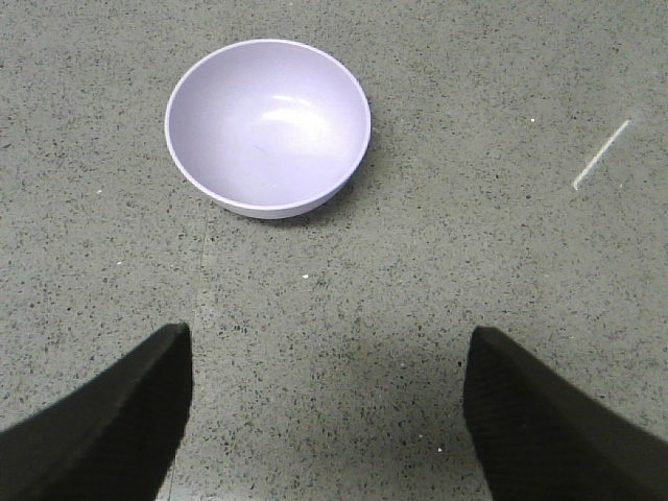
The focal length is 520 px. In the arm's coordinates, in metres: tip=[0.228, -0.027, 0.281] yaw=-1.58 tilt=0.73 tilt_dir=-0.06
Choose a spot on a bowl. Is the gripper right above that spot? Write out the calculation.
Bowl: pixel (268, 125)
Where the gripper would land: (307, 405)
Offset right in the image ~ -0.035 m
Offset up in the image ~ 0.200 m
Image right, in the arm's axes = (cos(yaw), sin(yaw)) = (cos(-1.58), sin(-1.58)) = (-0.009, -1.000)
Image up, in the arm's axes = (-sin(yaw), cos(yaw)) = (1.000, -0.009)
Move = offset right * image right + offset up * image up = -0.035 * (-0.009, -1.000) + 0.200 * (1.000, -0.009) = (0.200, 0.033) m
Goal = tip + move = (0.228, -0.027) + (0.200, 0.033) = (0.428, 0.006) m
Length of the move = sqrt(0.200**2 + 0.033**2) = 0.203 m
Lined up (within 0.02 m)? 0.203 >= 0.02, so no
